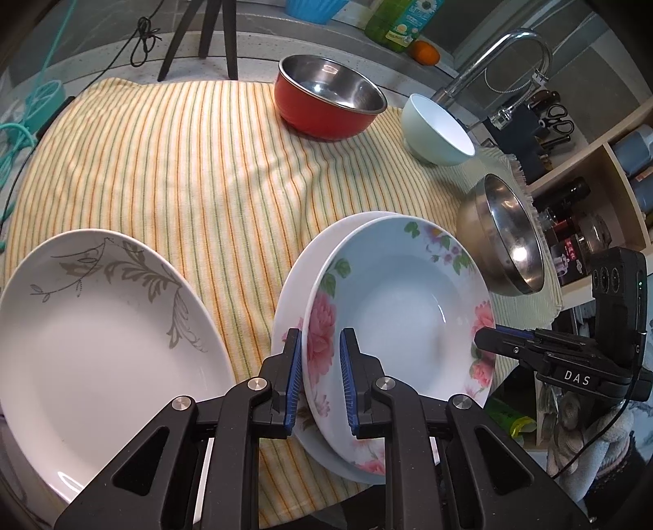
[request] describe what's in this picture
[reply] A black two-jaw gripper is over a striped cloth with white patterned dishes, a red bowl, a pale blue-white bowl and a metal bowl, with a tap and shelves off to the right.
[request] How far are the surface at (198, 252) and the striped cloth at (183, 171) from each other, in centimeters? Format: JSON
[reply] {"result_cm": 6.6}
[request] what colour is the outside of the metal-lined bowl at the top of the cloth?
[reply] It's red on the outside.
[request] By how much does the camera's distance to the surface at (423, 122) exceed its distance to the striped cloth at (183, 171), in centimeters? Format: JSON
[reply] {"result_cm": 6.6}
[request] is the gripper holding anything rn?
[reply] nothing, jaws look empty
